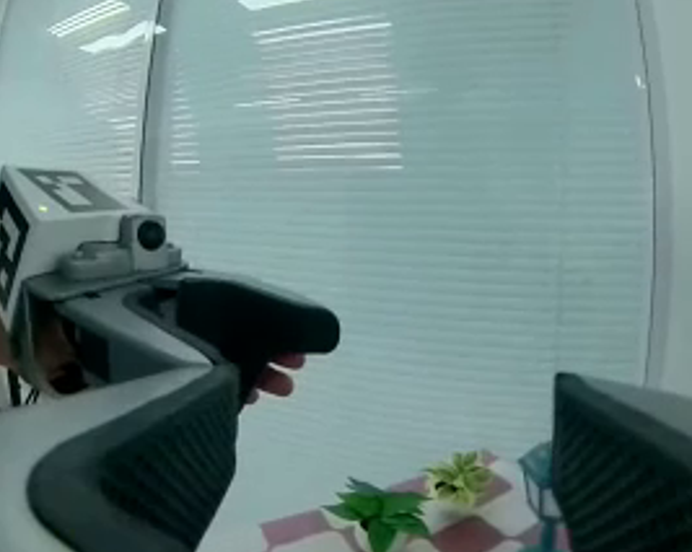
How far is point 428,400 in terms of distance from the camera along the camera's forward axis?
720 mm

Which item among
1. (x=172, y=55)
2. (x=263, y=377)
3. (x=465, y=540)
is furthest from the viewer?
(x=172, y=55)

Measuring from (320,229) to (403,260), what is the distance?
0.557 feet

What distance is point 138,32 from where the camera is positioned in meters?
0.871

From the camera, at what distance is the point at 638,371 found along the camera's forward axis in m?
0.565

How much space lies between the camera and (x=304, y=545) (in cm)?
48.0

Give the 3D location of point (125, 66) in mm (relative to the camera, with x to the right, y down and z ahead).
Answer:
(-610, -533, 899)

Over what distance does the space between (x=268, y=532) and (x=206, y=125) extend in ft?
2.515

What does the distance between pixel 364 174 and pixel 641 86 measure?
511 mm

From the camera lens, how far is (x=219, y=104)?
79.5cm

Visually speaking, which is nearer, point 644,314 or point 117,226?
point 117,226

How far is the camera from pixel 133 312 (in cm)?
15.9

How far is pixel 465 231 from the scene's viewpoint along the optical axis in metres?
0.644

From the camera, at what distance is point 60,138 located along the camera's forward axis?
104.4cm

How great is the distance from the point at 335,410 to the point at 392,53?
0.702m

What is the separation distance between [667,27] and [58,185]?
2.671 feet

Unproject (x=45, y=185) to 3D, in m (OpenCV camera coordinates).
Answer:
(-0.174, -0.044, 0.197)

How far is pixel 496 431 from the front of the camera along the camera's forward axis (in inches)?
26.80

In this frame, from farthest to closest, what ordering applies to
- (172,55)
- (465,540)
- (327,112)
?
(172,55) → (327,112) → (465,540)

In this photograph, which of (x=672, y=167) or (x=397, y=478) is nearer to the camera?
(x=672, y=167)

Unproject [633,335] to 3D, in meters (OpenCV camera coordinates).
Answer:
(0.466, 0.118, 0.561)

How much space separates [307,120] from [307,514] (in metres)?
0.662

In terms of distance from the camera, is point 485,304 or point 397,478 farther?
point 397,478
